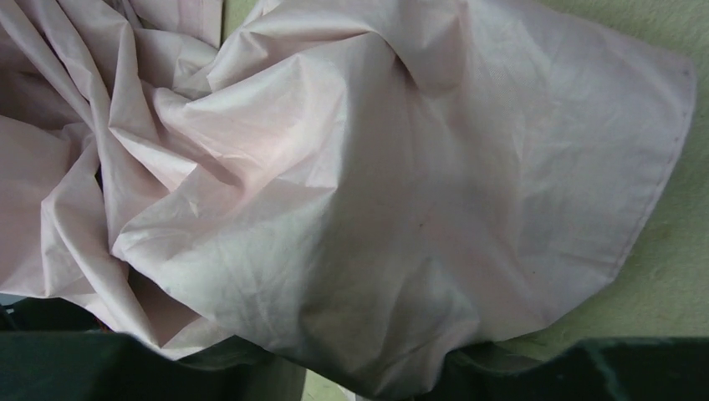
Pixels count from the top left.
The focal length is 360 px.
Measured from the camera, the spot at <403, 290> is 8.8 cm away.
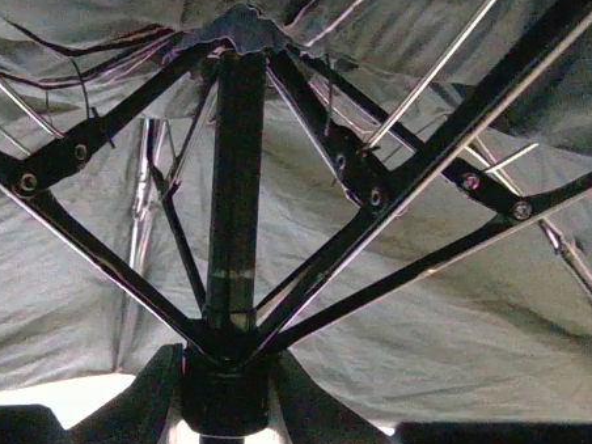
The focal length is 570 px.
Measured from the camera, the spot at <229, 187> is 12.7 cm away.
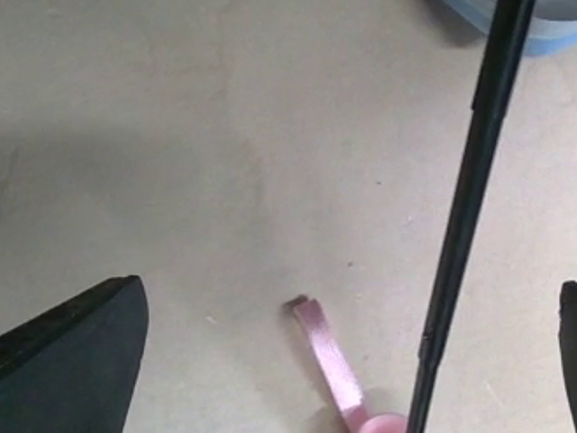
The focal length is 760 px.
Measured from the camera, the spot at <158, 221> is 27.3 cm away.
